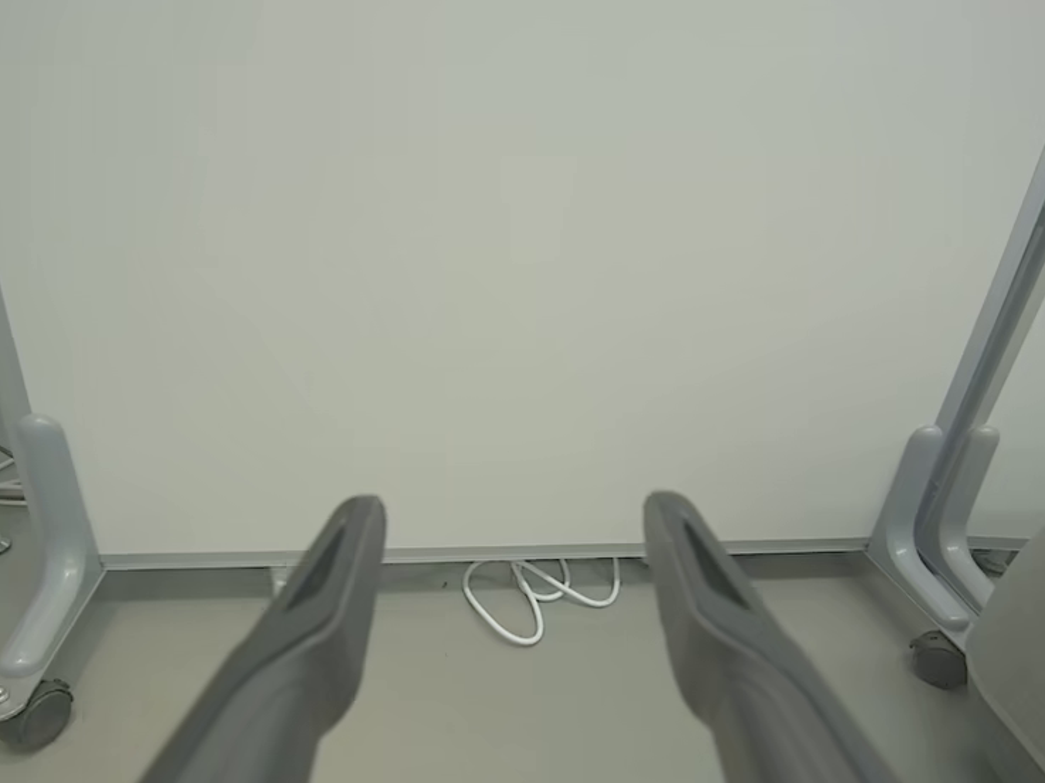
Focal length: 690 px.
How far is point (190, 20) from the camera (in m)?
0.510
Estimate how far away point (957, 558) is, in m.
0.874
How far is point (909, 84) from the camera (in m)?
0.611
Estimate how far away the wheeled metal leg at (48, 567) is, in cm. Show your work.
True span ≈ 27.6 cm
Edges: (22, 745), (67, 444)
Span in the image = √((67 − 22)² + (745 − 444)²) = 304 px
Distance = focal length × true span ÷ span in the image = 690 × 27.6 ÷ 304 = 62.6 cm
